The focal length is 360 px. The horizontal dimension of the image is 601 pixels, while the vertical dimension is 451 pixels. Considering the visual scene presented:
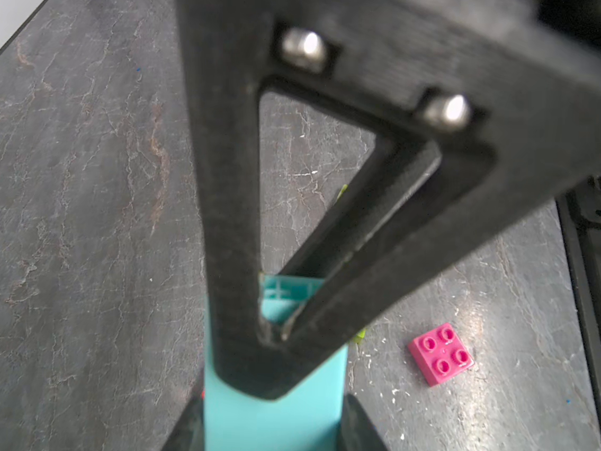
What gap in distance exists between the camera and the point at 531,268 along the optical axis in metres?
0.330

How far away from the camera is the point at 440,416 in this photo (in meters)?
0.276

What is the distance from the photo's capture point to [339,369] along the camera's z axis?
3.19 inches

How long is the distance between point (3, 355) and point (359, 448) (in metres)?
0.342

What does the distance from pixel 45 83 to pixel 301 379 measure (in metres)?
0.534

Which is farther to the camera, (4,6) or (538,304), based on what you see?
(4,6)

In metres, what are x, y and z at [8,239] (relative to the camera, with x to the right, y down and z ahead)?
(-0.293, 0.014, 0.333)

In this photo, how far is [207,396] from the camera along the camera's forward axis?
82mm

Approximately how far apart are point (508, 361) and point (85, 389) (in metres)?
0.332

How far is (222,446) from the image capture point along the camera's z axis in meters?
0.084

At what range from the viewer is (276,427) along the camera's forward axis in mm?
84

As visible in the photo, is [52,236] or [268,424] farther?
[52,236]

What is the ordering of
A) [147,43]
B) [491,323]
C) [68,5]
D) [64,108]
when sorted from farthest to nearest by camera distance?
1. [68,5]
2. [147,43]
3. [64,108]
4. [491,323]

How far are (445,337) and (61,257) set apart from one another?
343mm

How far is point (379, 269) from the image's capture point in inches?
2.55

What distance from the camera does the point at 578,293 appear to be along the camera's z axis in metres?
0.321

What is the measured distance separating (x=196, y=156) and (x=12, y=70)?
22.74 inches

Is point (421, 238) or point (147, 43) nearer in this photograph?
point (421, 238)

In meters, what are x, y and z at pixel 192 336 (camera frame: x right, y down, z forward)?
(-0.092, 0.087, 0.296)

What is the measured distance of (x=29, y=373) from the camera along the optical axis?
0.279 metres

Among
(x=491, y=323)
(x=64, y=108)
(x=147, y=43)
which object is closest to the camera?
(x=491, y=323)

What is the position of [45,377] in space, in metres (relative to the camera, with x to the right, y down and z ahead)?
(-0.209, 0.115, 0.278)
